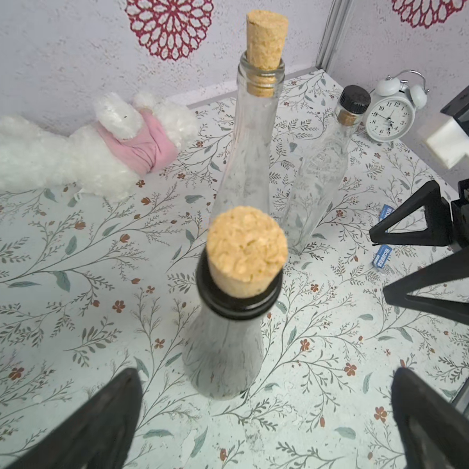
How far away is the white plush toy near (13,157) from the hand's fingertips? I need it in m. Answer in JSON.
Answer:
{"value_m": 0.42}
